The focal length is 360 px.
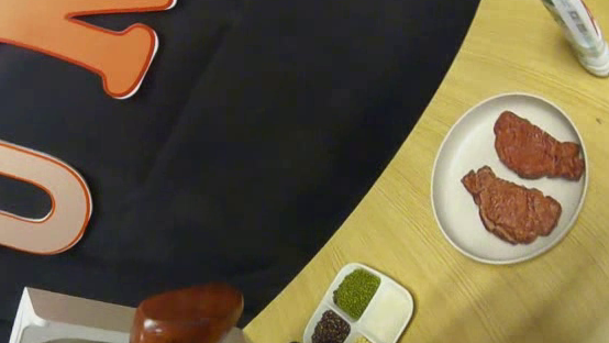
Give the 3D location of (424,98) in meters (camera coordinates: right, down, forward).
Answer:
(0.223, -0.144, 0.588)

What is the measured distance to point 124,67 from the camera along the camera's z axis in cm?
41.5

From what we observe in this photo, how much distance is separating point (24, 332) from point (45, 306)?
2.3 centimetres

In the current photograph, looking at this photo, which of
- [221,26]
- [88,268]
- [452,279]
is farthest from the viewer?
[88,268]

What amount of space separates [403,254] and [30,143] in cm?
57.6

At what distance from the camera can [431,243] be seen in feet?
1.43

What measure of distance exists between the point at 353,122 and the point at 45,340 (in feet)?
1.74

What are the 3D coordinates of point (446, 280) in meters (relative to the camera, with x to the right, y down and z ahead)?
(0.186, 0.135, 0.388)

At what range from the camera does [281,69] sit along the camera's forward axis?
19.41 inches

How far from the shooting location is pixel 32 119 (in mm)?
392

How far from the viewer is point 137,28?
39.6cm

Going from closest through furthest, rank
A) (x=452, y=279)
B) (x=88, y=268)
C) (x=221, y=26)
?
(x=452, y=279) → (x=221, y=26) → (x=88, y=268)

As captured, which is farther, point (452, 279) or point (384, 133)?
point (384, 133)

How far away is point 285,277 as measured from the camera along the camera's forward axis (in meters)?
0.70

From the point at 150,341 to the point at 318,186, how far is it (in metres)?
0.55

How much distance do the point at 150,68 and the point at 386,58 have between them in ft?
1.18

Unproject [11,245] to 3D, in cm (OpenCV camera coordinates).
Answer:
(-51.3, 14.6, 45.2)

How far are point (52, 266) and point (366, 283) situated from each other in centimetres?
54.7

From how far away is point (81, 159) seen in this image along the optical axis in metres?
0.45

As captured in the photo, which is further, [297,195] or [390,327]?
[297,195]

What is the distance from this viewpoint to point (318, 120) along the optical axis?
55.6 cm

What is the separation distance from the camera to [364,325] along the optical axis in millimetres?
436

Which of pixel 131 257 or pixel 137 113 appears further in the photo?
pixel 131 257
